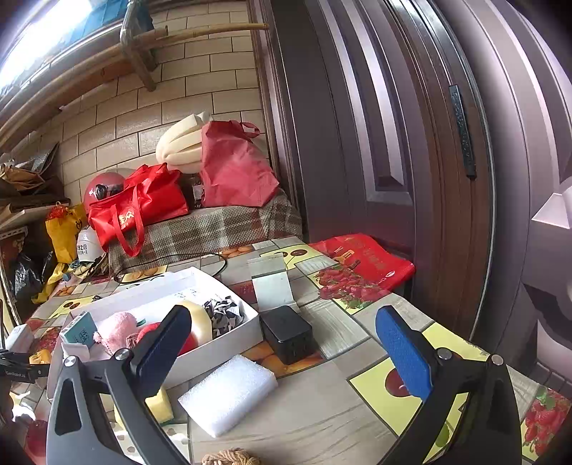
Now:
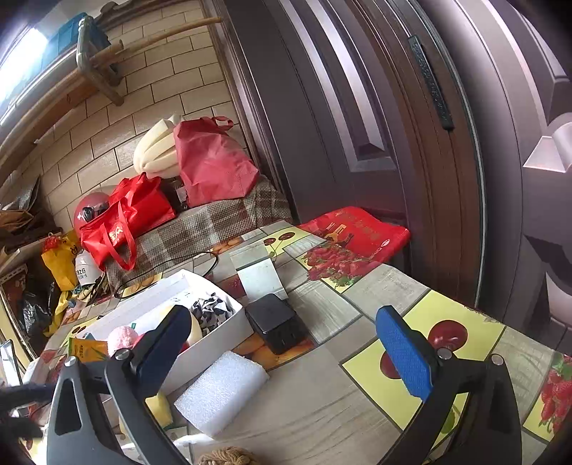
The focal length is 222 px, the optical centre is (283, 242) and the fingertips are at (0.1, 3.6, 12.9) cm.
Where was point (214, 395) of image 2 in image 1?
[221, 396]
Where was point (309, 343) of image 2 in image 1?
[318, 357]
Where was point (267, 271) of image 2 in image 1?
[282, 283]
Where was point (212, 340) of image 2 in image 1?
[223, 342]
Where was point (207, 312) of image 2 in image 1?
[218, 313]
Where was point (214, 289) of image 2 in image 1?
[228, 292]
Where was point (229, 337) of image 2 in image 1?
[240, 341]
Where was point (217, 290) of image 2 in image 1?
[231, 294]
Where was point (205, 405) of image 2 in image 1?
[211, 405]
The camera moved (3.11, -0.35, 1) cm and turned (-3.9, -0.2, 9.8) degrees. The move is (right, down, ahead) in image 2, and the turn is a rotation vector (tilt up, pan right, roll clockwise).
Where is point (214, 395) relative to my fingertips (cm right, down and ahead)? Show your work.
In image 1: (221, 396)
Lens distortion: too large to triangulate
Estimated depth ≈ 15.2 cm
Right of the camera ≈ -6.0 cm
Down from the camera ≈ 13.2 cm
Offset = (right, down, depth) - fingertips = (-6.0, 13.2, 15.2) - (0.1, 3.6, 12.9) = (-6.1, 9.6, 2.3) cm
Is that point where the fingertips would close? no
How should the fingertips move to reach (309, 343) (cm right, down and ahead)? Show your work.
In image 1: (318, 357)
Lens distortion: too large to triangulate
Estimated depth ≈ 21.3 cm
Right of the camera ≈ 2.7 cm
Down from the camera ≈ 10.4 cm
Offset = (right, down, depth) - fingertips = (2.7, 10.4, 21.3) - (0.1, 3.6, 12.9) = (2.6, 6.8, 8.4) cm
Is that point where the fingertips would close? no
